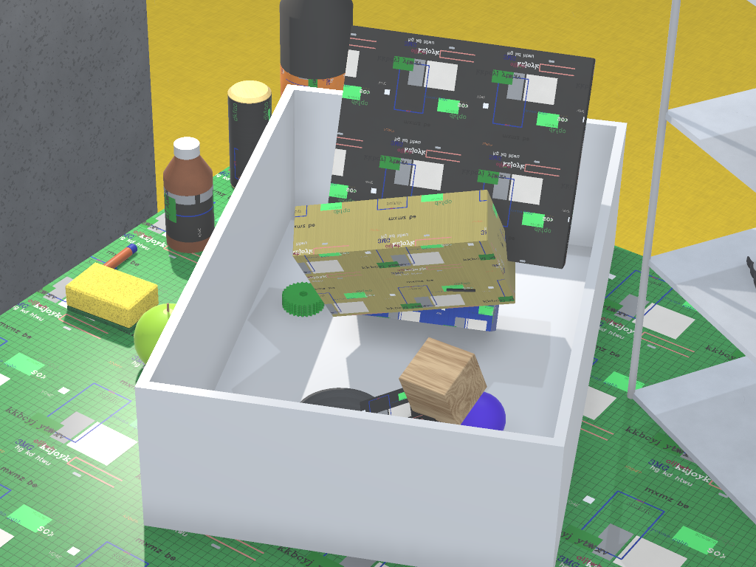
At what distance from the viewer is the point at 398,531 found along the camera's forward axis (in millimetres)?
1835

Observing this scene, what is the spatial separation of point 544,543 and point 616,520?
13.5cm

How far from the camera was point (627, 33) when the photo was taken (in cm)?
457.5

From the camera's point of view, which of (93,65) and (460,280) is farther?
(93,65)

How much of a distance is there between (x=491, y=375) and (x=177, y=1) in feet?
9.019

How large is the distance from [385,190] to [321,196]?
0.298 metres

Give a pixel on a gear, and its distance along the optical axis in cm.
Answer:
[301, 300], 218.7 cm

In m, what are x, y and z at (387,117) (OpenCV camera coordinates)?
(0.011, -0.175, 2.056)

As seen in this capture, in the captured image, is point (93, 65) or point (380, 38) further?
point (93, 65)

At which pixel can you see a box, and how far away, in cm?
[466, 131], 204.6 cm

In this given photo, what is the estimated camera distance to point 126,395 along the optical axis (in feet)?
6.783

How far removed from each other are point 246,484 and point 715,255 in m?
0.538

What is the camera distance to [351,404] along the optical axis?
2.036m

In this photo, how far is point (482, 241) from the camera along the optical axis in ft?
6.383

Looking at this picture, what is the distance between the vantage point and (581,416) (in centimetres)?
201.8

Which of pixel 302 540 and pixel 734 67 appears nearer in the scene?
pixel 302 540

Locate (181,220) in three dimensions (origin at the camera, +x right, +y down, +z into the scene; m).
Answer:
(-0.229, -0.074, 2.270)

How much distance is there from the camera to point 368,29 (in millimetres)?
2050

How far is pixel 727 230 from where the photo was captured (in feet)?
12.703
